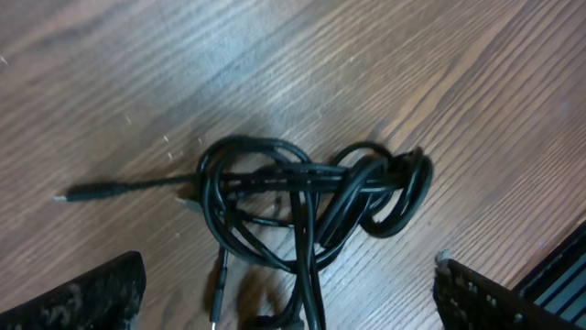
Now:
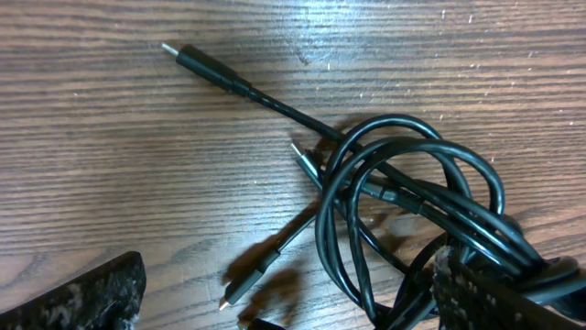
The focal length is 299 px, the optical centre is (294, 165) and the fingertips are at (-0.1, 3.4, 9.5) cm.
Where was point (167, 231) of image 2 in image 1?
[146, 303]
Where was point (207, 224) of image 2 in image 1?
[168, 281]
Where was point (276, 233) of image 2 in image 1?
[218, 256]
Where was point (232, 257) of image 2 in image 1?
[200, 292]
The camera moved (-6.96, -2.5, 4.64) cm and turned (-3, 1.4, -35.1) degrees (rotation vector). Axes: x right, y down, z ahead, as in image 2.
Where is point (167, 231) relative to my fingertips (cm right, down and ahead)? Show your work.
Match in image 1: (146, 303)
Lens distortion: small
Corrected for the turn = (146, 303) rotated by (3, -1.4, 35.1) degrees = (91, 176)
Disparity in x = 91 - 167 = -76 px
Pixels from centre = 91 - 294 = -203 px
Depth = (focal length * move right - pixels from centre * move ahead) / disparity = (299 * (-6.96) - (-203) * 4.64) / (-76) = (-2081.04 - (-941.92)) / (-76) = -1139.12 / (-76) = 15.0 cm
Right of the camera = (x - centre x) * depth / focal length = (167 - 294) * 15.0 / 299 = -6.4 cm
Down from the camera = (y - centre y) * depth / focal length = (231 - 165) * 15.0 / 299 = 3.3 cm
Offset = (right, down, depth) - fingertips = (-6.4, 3.3, 15.0) - (-0.1, 3.4, 9.5) = (-6.3, -0.1, 5.5) cm
Between the fingers? no
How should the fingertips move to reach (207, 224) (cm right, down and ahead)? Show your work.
Match in image 1: (168, 281)
Lens distortion: small
Corrected for the turn = (168, 281) rotated by (3, -1.4, 35.1) degrees = (122, 171)
Disparity in x = 122 - 207 = -85 px
Pixels from centre = 122 - 294 = -172 px
Depth = (focal length * move right - pixels from centre * move ahead) / disparity = (299 * (-6.96) - (-172) * 4.64) / (-85) = (-2081.04 - (-798.08)) / (-85) = -1282.96 / (-85) = 15.1 cm
Right of the camera = (x - centre x) * depth / focal length = (207 - 294) * 15.1 / 299 = -4.4 cm
Down from the camera = (y - centre y) * depth / focal length = (224 - 165) * 15.1 / 299 = 3.0 cm
Offset = (right, down, depth) - fingertips = (-4.4, 3.0, 15.1) - (-0.1, 3.4, 9.5) = (-4.3, -0.4, 5.6) cm
Between the fingers? no
